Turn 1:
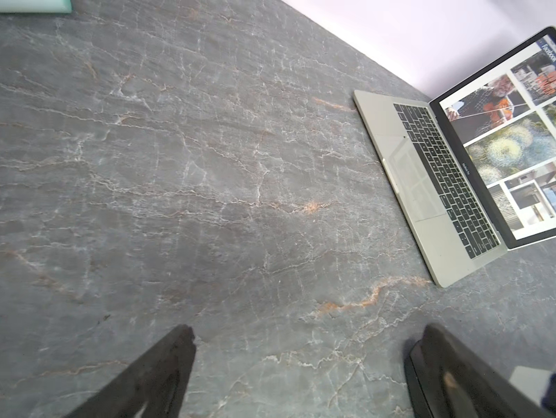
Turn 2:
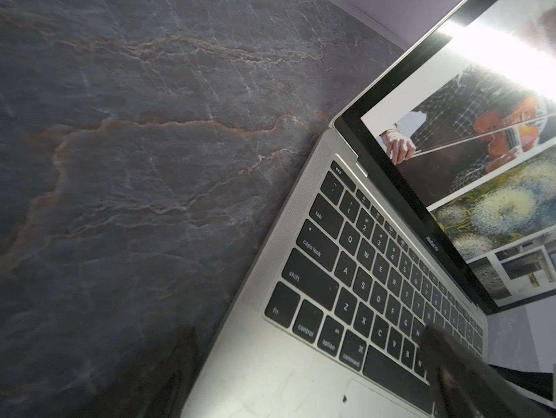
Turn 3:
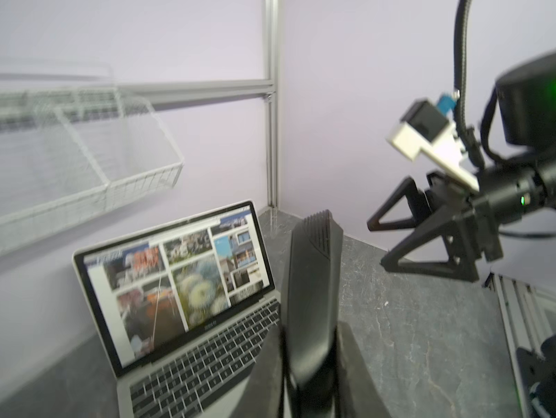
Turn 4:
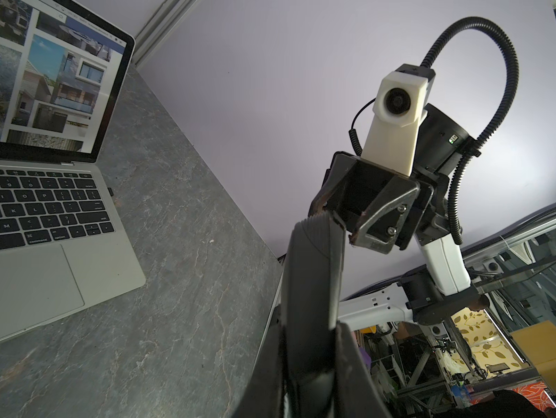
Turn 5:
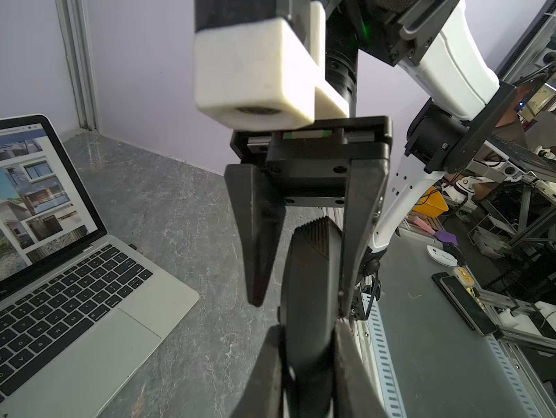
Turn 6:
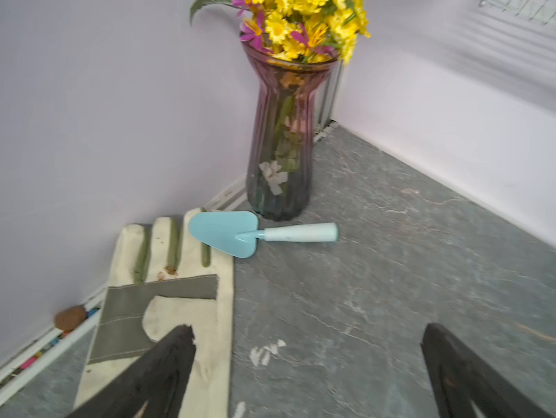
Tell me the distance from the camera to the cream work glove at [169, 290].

292 mm

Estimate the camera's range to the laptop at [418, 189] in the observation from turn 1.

340 mm

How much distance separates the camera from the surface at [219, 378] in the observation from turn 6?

244 mm

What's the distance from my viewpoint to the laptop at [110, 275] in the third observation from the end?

378 mm

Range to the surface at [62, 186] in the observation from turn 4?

382 mm

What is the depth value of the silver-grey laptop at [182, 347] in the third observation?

454 mm

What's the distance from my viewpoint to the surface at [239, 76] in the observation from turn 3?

664 mm

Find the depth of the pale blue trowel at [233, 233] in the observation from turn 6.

335 mm

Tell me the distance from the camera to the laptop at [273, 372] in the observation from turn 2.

113 mm

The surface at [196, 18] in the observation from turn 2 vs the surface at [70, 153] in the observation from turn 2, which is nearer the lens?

the surface at [70, 153] in the observation from turn 2

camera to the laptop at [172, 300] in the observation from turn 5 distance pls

434 mm

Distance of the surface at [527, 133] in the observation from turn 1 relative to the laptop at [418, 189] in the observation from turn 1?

231 mm

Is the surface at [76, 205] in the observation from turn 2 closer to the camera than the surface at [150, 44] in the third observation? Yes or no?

yes

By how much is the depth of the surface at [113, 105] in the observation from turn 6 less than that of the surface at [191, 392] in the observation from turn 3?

144 mm

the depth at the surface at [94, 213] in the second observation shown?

95 mm

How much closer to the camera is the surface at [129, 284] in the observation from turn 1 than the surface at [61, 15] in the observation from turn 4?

125 mm

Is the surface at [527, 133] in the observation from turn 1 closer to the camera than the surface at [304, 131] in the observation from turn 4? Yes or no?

yes

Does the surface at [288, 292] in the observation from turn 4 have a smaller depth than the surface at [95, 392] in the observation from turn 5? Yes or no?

yes

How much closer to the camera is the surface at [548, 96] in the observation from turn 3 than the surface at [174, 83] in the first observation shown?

122 mm

